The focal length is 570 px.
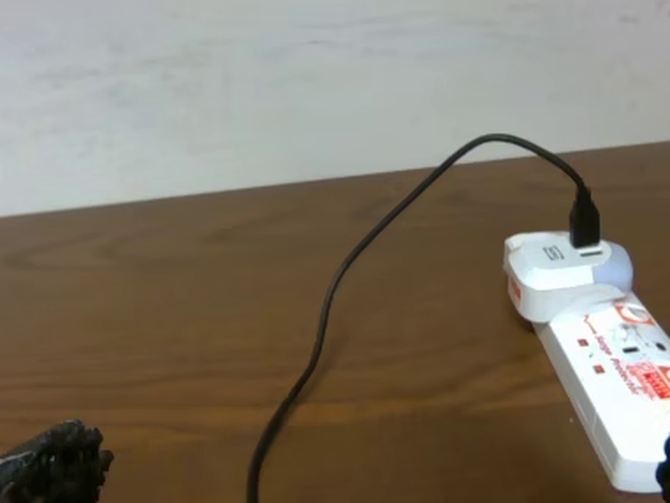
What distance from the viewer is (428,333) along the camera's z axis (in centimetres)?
37.7

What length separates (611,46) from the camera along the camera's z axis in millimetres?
555

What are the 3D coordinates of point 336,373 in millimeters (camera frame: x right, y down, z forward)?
(2, 77, 358)

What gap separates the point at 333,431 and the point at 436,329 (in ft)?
0.345

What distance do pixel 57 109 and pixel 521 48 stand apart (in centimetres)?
46.7

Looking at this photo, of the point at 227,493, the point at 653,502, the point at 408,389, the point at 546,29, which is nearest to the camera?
the point at 653,502

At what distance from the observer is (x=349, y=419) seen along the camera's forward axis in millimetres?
323

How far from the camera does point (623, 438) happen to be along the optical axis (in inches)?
10.05

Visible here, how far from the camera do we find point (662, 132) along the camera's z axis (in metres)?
0.598

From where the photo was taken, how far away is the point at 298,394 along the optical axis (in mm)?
346

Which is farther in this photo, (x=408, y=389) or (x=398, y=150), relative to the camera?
(x=398, y=150)

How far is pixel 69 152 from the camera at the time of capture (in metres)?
0.610

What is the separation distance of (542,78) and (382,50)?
166mm

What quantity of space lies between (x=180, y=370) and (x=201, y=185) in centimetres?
29.2

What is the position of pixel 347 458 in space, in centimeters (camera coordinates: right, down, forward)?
(0.7, 10.9, 30.0)

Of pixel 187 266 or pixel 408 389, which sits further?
pixel 187 266

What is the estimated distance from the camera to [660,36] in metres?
0.549

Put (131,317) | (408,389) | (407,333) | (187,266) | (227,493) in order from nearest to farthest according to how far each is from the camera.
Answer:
(227,493) → (408,389) → (407,333) → (131,317) → (187,266)

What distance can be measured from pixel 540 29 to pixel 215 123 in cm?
33.7

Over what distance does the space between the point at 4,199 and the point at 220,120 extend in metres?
0.257

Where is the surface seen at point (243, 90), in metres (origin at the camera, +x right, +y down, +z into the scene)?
(-0.090, -0.160, 0.578)

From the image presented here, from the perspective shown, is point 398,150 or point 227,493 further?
point 398,150

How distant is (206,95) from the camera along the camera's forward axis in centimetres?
58.0
